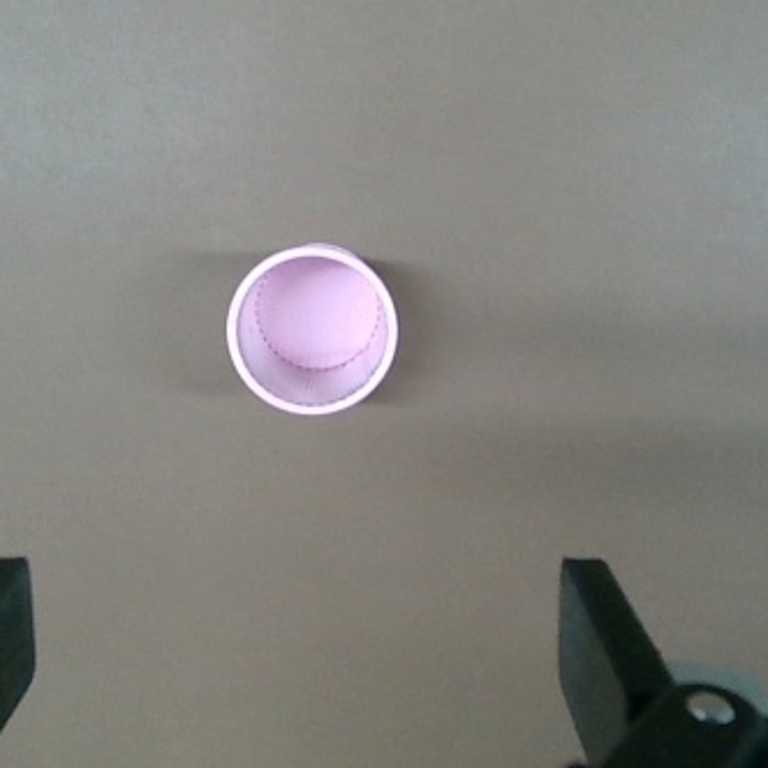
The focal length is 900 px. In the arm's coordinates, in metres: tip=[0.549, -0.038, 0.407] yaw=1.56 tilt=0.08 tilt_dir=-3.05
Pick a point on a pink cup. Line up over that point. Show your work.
Pink cup: at (315, 329)
Going straight down, the gripper lands at: (342, 376)
Gap right in the image ~ -0.017 m
Gap up in the image ~ 0.025 m
Image right, in the arm's axes = (cos(yaw), sin(yaw)) = (cos(1.56), sin(1.56)) = (0.011, 1.000)
Image up, in the arm's axes = (-sin(yaw), cos(yaw)) = (-1.000, 0.011)
Move = gap right * image right + gap up * image up = -0.017 * (0.011, 1.000) + 0.025 * (-1.000, 0.011) = (-0.025, -0.017) m
New position = tip + move = (0.549, -0.038) + (-0.025, -0.017) = (0.524, -0.055) m
Distance to move = sqrt((-0.025)**2 + (-0.017)**2) = 0.030 m
Already lined up (within 0.02 m)? 0.030 >= 0.02, so no
